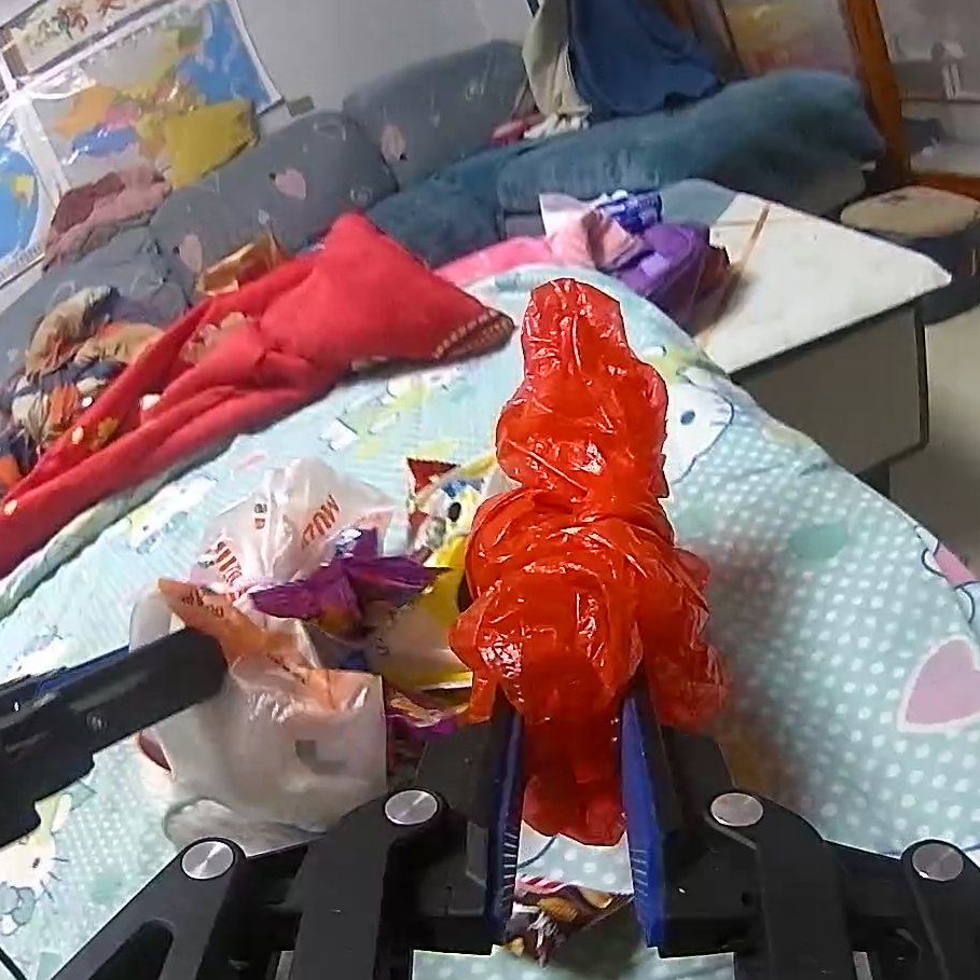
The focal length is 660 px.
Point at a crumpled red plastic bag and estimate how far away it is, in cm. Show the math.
Position in the image: (578, 512)
Endpoints: (467, 588), (676, 542)
Size in pixels = sqrt((676 - 467)^2 + (588 - 542)^2) = 214 px
Physical size ≈ 4.5 cm
Depth = focal length * physical size / size in pixels = 660 * 4.5 / 214 = 13.9 cm
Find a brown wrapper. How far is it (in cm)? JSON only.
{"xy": [556, 911], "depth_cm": 13.3}
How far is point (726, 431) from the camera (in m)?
0.271
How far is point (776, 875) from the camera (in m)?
0.065
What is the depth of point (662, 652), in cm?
12.3
